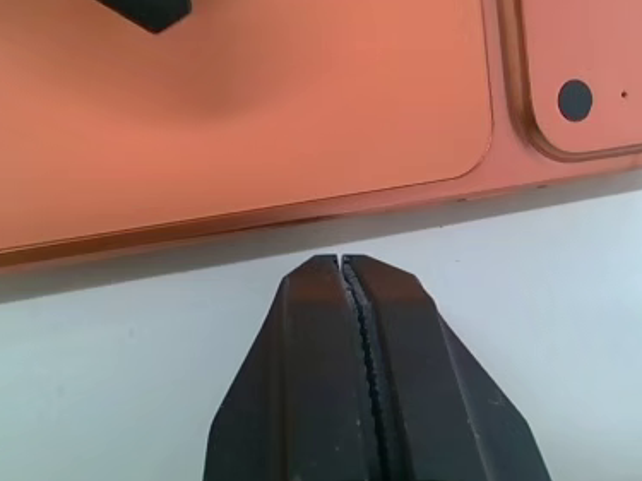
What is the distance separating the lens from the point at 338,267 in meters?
0.088

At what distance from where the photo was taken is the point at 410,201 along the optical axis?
11.1 cm

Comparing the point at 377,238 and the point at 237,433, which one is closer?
the point at 237,433

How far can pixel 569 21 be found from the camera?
0.378 feet

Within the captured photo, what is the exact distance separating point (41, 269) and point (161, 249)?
0.70 inches

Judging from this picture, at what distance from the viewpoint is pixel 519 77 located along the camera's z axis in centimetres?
11.4

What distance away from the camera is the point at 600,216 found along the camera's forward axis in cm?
12.8

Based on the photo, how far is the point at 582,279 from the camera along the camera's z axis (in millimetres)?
124

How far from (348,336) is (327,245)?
0.039 metres

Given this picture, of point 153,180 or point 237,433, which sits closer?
point 237,433

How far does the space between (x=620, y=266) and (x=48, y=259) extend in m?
0.099

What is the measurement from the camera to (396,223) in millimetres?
115

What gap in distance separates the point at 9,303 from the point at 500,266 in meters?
0.081

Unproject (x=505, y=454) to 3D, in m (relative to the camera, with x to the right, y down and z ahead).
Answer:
(0.017, 0.020, 0.064)

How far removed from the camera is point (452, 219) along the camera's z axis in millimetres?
119

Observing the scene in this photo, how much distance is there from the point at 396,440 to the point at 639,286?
8.3 cm

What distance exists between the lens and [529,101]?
113 millimetres

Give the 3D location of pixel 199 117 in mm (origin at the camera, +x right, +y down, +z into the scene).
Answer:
(-18, -18, 96)

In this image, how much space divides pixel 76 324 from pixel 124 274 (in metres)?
0.010

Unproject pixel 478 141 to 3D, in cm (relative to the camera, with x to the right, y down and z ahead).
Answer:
(2.6, -1.7, 11.4)

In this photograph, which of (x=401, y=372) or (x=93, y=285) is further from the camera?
(x=93, y=285)
